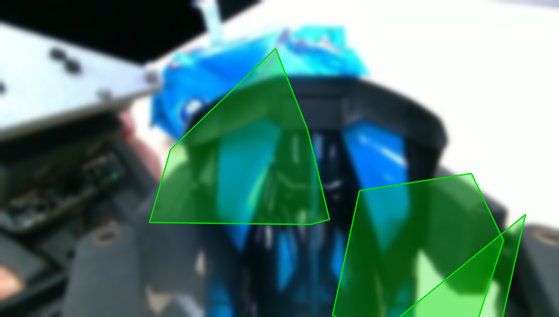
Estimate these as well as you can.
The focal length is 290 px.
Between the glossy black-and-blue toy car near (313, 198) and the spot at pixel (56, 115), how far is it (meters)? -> 0.080
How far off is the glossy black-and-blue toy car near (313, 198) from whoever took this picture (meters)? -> 0.076
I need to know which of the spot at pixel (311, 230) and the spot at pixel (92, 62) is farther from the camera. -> spot at pixel (92, 62)
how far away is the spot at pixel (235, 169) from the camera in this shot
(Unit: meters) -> 0.075
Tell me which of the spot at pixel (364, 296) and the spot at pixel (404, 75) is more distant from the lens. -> spot at pixel (404, 75)
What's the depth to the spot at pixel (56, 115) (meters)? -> 0.085
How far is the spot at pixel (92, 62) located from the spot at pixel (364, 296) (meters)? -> 0.115
